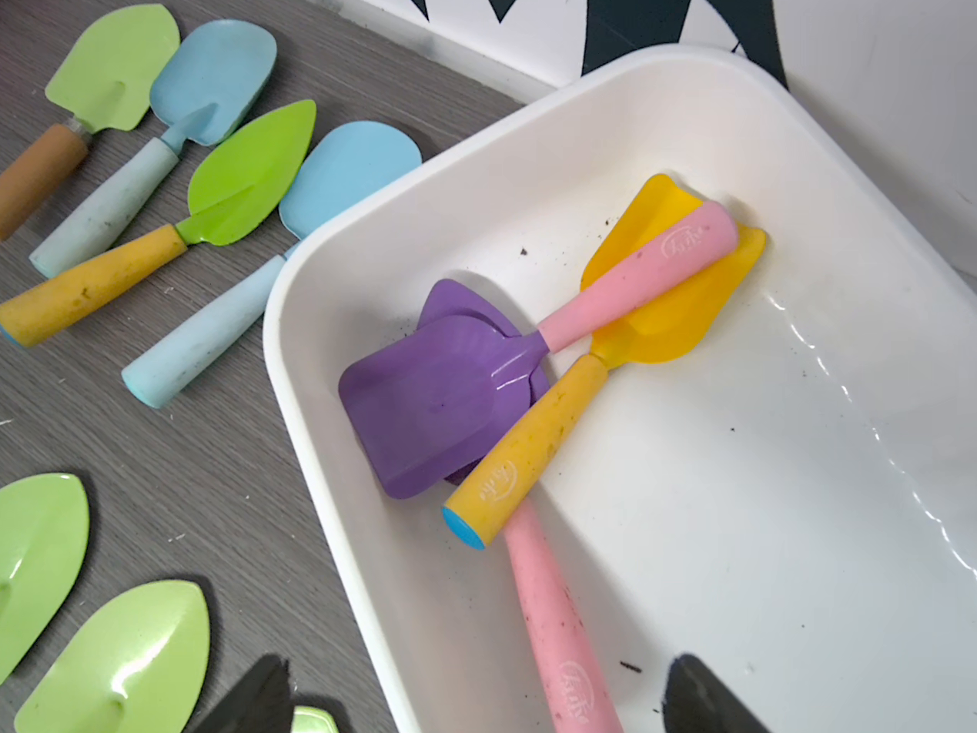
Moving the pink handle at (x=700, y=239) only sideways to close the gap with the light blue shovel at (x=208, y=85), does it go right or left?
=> left
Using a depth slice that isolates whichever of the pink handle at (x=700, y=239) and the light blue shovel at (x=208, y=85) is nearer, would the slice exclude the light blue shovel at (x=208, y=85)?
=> yes
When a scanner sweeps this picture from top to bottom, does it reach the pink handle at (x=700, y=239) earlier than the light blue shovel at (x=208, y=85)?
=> no
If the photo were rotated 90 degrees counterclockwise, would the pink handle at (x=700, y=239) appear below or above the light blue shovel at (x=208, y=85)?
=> above
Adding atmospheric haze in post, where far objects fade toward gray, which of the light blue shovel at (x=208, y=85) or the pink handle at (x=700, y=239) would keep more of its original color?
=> the pink handle
